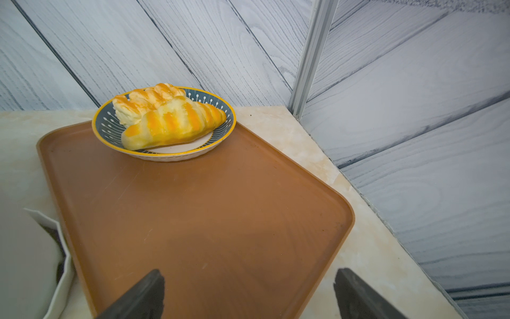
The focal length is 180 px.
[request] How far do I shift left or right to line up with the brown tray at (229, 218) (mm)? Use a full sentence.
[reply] The side offset from the fingertips to the brown tray at (229, 218) works out to 27 millimetres left.
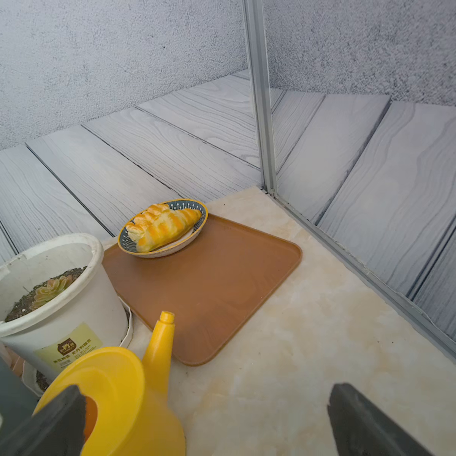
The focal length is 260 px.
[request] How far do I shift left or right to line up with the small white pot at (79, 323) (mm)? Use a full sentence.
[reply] The side offset from the fingertips to the small white pot at (79, 323) works out to 156 millimetres left.
